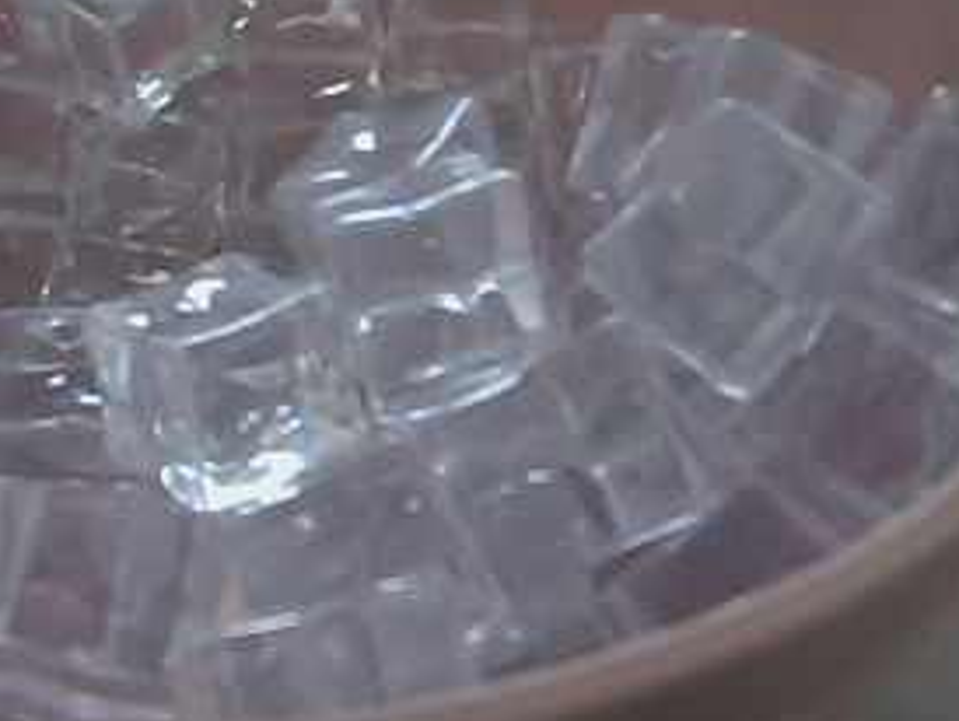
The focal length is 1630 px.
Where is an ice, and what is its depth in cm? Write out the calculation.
Pixel: (236, 337)
Edges: (107, 420), (329, 354)
Apparent size = sqrt((329 - 107)**2 + (420 - 354)**2) = 232 px
True size ~ 2.5 cm
Distance from the camera = focal length * true size / apparent size = 1630 * 2.5 / 232 = 17.6 cm
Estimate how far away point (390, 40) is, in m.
0.246
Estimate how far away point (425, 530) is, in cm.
15.9
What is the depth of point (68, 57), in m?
0.240
